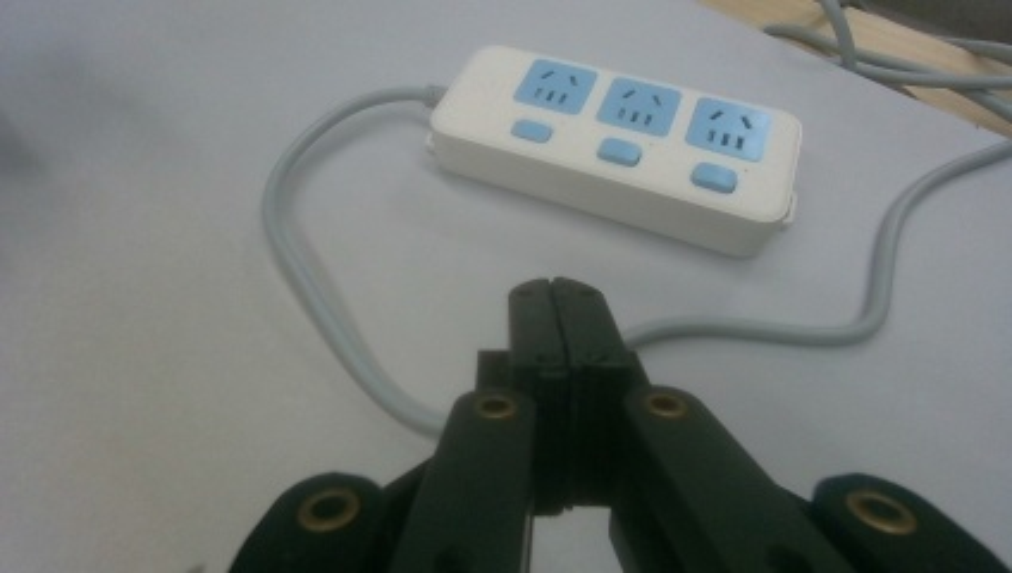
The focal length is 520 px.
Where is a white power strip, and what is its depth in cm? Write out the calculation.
Location: (659, 156)
Opposite edges: (440, 104), (792, 192)
Size in pixels = √((792 − 440)² + (192 − 104)²) = 363 px
True size ≈ 16.5 cm
Distance = focal length × true size ÷ size in pixels = 520 × 16.5 ÷ 363 = 23.6 cm
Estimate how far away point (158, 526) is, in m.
0.188
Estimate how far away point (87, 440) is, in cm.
20.5
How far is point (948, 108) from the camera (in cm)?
28.8
